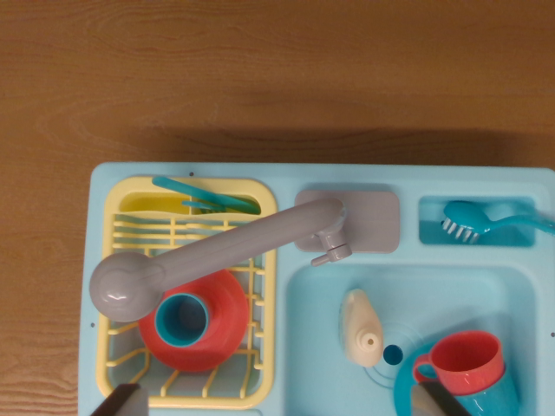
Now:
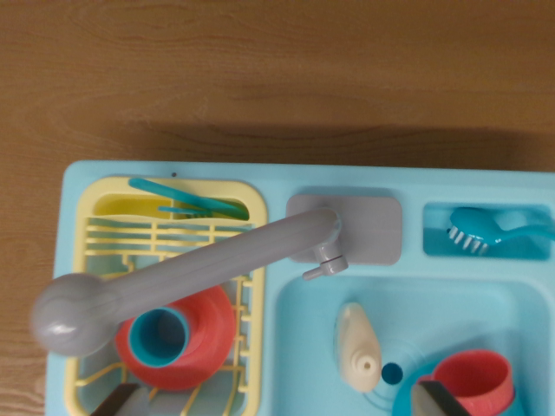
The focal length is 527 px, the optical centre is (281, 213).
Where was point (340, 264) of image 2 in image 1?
[344, 251]
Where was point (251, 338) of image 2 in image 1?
[265, 321]
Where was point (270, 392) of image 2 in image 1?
[283, 370]
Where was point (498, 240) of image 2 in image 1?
[487, 229]
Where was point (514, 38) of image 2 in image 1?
[500, 45]
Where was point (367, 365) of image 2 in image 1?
[370, 341]
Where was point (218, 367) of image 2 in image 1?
[233, 350]
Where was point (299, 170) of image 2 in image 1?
[305, 168]
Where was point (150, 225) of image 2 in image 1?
[169, 221]
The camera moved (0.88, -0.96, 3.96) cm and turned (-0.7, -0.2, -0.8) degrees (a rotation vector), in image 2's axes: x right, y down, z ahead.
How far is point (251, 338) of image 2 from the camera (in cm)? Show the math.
Match in image 1: (265, 321)
Lens distortion: small
Corrected for the turn = (265, 321) rotated by (0.7, 0.2, 0.8) degrees = (265, 314)
Disparity in y = 314 - 338 = -24 px
Pixels from centre = 314 - 213 = 101 px
Depth = (focal length × move down - pixels from centre × move ahead) / disparity = (527 × (-0.96) - 101 × 3.96) / (-24) = (-505.92 - 399.96) / (-24) = -905.88 / (-24) = 37.7 cm
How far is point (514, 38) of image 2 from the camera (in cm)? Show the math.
Match in image 1: (500, 45)
Lens distortion: small
Corrected for the turn = (500, 45) rotated by (0.7, 0.2, 0.8) degrees = (505, 41)
Disparity in x = 505 - 514 = -9 px, too small to triangulate
Estimated depth ≈ 50.1 cm
